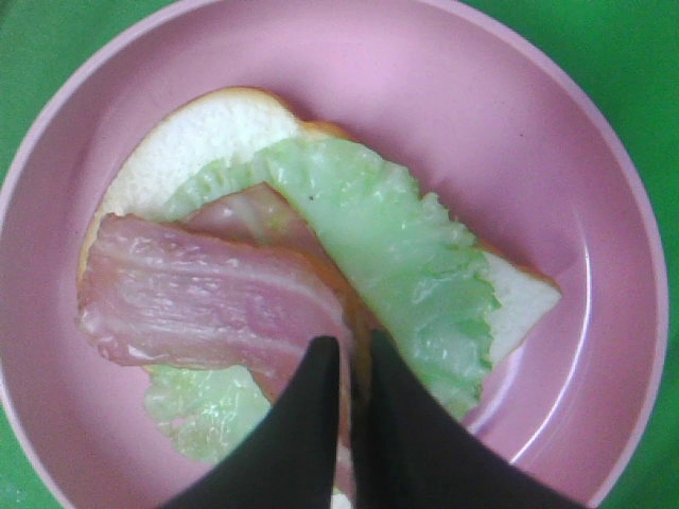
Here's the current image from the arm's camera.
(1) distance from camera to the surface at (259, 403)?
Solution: 18 centimeters
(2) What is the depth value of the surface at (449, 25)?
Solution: 16 centimeters
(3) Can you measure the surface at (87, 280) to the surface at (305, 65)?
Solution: 10 centimeters
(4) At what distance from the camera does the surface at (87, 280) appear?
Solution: 16 centimeters
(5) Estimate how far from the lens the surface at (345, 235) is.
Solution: 16 centimeters
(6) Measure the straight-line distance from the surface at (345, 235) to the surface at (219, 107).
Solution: 5 centimeters
